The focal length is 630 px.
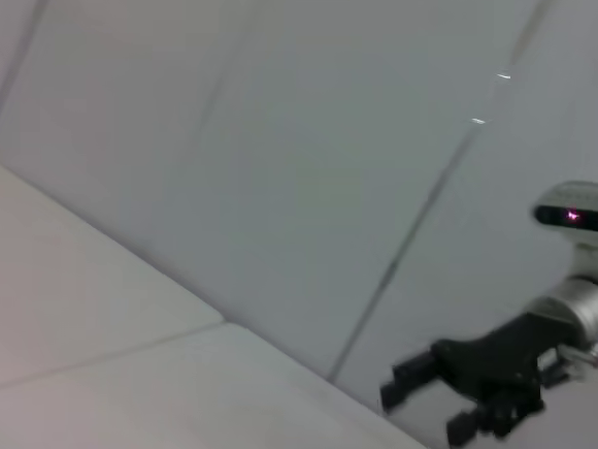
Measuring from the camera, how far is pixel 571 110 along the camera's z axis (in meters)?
0.773

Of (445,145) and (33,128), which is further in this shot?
(33,128)

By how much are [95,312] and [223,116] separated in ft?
1.162

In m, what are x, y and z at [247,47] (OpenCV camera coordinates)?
(-0.075, -0.260, 0.924)

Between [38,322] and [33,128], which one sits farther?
[33,128]

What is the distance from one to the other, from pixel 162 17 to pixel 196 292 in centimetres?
43.2

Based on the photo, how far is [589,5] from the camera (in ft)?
2.506

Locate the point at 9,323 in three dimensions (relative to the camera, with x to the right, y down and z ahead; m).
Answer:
(-0.295, 0.101, 0.644)

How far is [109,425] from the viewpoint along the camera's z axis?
1.857ft

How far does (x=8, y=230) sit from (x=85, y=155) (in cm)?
22.9

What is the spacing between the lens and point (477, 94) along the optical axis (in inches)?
31.87

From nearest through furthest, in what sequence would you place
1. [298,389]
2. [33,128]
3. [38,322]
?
[38,322] → [298,389] → [33,128]

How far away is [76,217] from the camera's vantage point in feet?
3.394

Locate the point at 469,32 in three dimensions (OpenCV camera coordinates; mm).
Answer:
(218, -245, 811)

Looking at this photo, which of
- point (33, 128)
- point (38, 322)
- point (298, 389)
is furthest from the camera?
point (33, 128)

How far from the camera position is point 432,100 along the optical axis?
0.830 metres

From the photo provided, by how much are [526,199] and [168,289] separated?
0.514 meters

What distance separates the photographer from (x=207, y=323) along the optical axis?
882 mm

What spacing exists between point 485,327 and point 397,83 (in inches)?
13.37

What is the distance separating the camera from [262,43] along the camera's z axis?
915 millimetres

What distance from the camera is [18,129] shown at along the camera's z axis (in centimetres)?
108.8

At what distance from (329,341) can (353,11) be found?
45.8 cm

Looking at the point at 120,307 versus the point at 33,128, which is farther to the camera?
the point at 33,128
